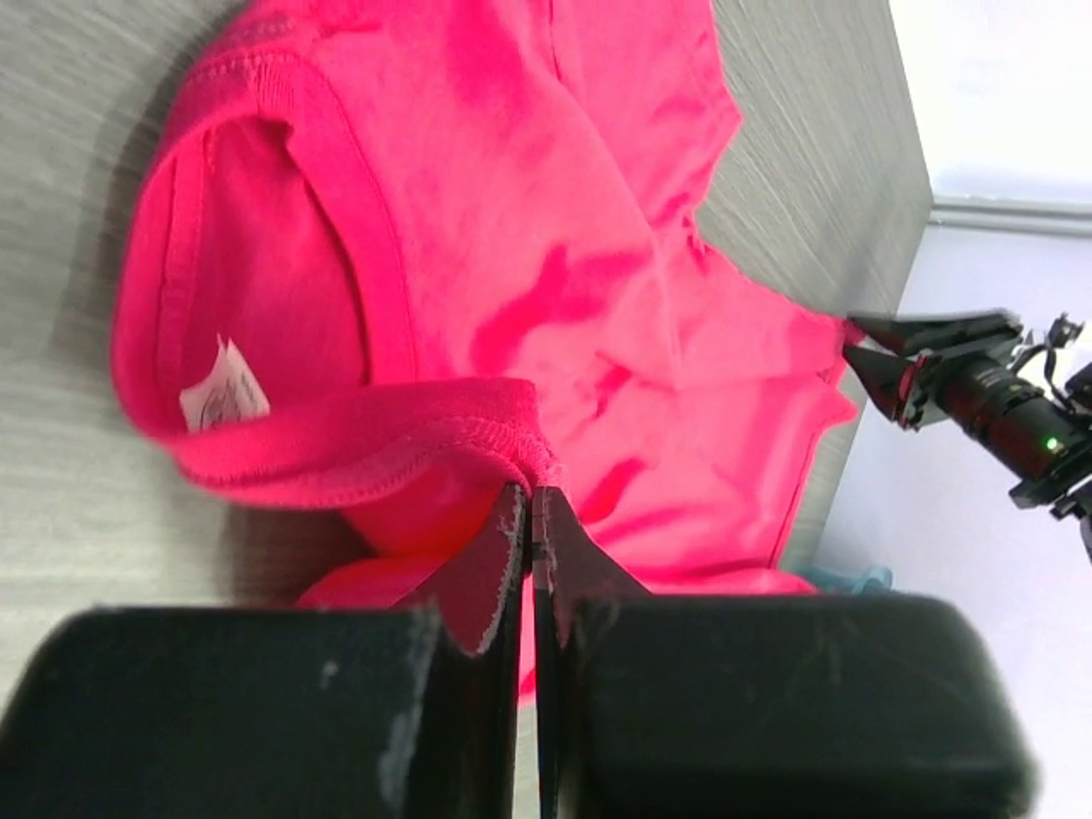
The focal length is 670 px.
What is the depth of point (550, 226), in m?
0.261
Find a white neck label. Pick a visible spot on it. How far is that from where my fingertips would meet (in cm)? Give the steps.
Where the fingertips would meet: pixel (532, 495), depth ~ 14.9 cm
White neck label: pixel (224, 389), depth ~ 18.6 cm
Ahead = object depth - fingertip depth = 18.6 - 14.9 = 3.7 cm
Right of the fingertips ~ -8.7 cm
Down from the fingertips ~ -2.5 cm
Distance = sqrt(ahead**2 + right**2 + down**2) = sqrt(3.7**2 + (-8.7)**2 + (-2.5)**2) = 9.8 cm
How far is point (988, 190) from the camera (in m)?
0.749
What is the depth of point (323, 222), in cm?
20.0
